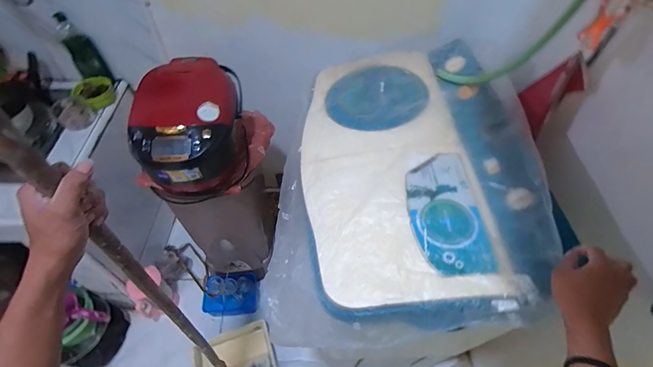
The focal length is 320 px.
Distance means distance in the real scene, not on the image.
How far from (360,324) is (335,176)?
1.061 feet

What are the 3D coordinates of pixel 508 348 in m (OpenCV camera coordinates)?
(0.645, 0.585, 1.147)

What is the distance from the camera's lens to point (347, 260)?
2.046ft

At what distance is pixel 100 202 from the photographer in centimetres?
38.4

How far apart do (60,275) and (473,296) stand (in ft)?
1.88

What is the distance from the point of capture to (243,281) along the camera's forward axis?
52.69 inches

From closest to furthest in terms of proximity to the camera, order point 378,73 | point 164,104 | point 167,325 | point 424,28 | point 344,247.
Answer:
point 344,247 < point 164,104 < point 378,73 < point 424,28 < point 167,325

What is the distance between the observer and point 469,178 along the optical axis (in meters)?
0.70

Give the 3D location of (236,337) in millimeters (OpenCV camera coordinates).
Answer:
(-353, 601, 1267)

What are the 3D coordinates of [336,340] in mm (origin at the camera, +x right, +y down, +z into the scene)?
(19, 287, 593)

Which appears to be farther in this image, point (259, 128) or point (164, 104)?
point (259, 128)

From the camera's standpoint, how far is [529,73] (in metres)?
0.88

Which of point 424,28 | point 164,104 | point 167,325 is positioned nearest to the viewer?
point 164,104

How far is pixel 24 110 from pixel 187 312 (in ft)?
3.00

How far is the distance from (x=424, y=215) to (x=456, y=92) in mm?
390

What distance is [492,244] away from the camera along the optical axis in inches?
23.57

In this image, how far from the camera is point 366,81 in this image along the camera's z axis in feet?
3.06

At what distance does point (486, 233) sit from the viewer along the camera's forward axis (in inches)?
24.18

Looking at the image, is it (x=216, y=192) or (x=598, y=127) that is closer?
(x=598, y=127)

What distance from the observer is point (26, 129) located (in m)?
1.07

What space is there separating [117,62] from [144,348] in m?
1.12

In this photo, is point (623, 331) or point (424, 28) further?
point (424, 28)

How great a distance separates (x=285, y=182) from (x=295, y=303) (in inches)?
11.22
